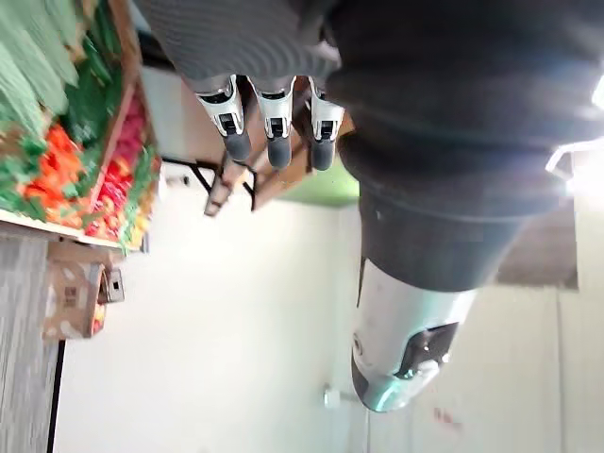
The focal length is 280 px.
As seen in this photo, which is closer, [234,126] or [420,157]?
[420,157]

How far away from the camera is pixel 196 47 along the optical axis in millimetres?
79

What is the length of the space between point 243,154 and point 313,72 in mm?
95

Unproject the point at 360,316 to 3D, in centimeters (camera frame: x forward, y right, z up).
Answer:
(10.6, 1.8, -3.0)

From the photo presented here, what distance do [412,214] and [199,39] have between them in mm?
73

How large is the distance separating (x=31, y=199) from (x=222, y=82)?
55.4 centimetres

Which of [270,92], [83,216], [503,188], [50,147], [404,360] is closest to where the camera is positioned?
[503,188]

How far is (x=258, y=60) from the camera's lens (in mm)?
79

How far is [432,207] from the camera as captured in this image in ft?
0.215

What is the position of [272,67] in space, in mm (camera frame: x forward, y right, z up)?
(80, -11, 47)

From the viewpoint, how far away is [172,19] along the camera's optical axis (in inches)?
2.84

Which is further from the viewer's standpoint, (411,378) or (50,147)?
(50,147)

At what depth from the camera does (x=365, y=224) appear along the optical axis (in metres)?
0.087

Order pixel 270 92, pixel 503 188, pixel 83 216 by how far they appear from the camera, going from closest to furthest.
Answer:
pixel 503 188, pixel 270 92, pixel 83 216

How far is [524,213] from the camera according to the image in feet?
0.209

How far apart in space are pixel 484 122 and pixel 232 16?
61mm

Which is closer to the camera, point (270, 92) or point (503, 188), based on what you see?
point (503, 188)

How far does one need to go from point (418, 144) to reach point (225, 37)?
56 millimetres

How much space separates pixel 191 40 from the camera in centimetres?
7.7

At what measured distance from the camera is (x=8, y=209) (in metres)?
0.420

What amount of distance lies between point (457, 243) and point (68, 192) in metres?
0.738

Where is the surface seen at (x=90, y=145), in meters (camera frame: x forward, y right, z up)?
(0.635, -0.490, 0.198)

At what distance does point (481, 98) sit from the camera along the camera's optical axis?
0.165 ft
